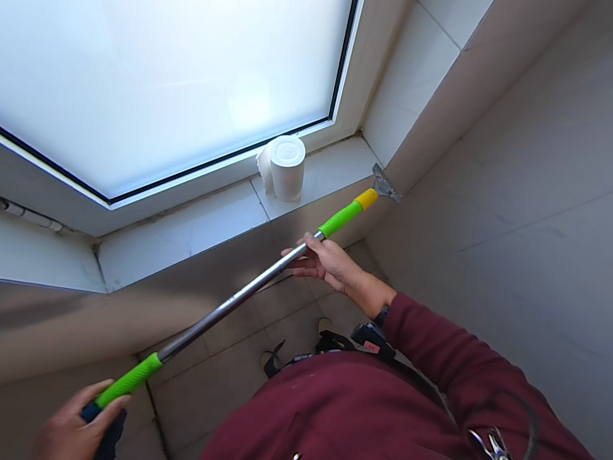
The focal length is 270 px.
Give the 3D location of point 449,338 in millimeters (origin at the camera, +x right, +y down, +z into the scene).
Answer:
(197, 149, 369)

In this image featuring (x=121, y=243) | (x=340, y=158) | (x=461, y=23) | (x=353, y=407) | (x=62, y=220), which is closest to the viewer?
(x=353, y=407)

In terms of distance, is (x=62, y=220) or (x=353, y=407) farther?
(x=62, y=220)

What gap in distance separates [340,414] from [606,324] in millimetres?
742

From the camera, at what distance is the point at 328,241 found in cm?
50.6

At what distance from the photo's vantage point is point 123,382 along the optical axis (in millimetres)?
403

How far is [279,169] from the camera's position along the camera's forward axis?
47.5cm

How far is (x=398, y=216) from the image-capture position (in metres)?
1.222

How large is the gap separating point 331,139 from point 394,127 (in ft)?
0.470

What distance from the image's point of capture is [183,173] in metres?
0.509

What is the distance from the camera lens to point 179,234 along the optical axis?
547 mm

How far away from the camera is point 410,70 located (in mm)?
445

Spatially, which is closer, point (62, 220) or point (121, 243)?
point (62, 220)

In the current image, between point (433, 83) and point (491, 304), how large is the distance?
0.740m

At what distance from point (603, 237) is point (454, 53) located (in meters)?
0.565

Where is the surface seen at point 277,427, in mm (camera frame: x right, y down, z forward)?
(-28, 192, 261)

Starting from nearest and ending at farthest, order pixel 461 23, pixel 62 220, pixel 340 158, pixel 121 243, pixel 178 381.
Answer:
1. pixel 461 23
2. pixel 62 220
3. pixel 121 243
4. pixel 340 158
5. pixel 178 381

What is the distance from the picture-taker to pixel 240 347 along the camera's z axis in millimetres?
1286

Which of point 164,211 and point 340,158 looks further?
point 340,158

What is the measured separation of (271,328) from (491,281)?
95.7cm

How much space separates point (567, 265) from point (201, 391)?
1386 mm

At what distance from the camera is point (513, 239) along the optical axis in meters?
0.766

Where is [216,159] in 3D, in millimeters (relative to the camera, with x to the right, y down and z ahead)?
(-176, -137, 522)
